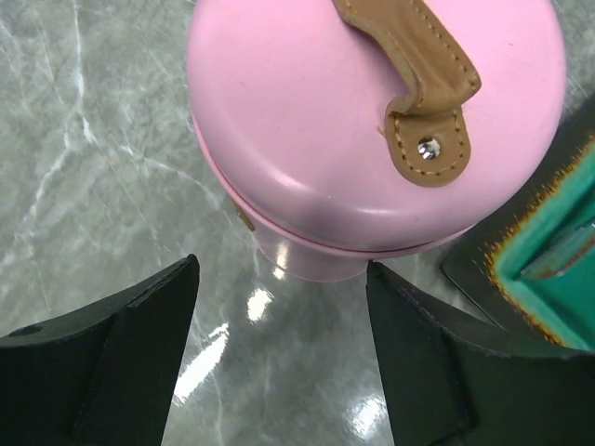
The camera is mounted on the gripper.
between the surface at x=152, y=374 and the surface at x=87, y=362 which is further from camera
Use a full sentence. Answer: Of the surface at x=152, y=374 and the surface at x=87, y=362, the more remote from the camera is the surface at x=152, y=374.
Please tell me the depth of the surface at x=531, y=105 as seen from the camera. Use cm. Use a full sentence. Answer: The depth at the surface at x=531, y=105 is 9.6 cm.
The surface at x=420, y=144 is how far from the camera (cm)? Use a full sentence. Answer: In camera coordinates, the surface at x=420, y=144 has a depth of 8.8 cm.
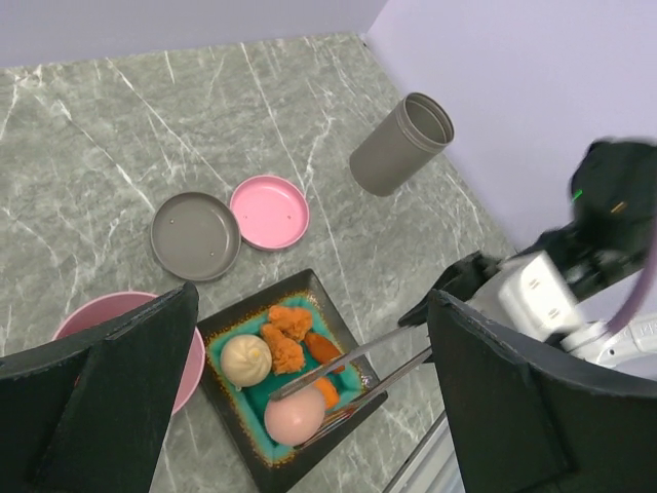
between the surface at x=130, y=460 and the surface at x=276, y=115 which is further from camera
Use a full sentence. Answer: Of the surface at x=130, y=460 and the surface at x=276, y=115, the more remote from the camera is the surface at x=276, y=115.
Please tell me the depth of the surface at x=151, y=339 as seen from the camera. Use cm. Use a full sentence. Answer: The depth at the surface at x=151, y=339 is 11.2 cm.
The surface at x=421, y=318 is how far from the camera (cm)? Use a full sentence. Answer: In camera coordinates, the surface at x=421, y=318 has a depth of 35.8 cm.
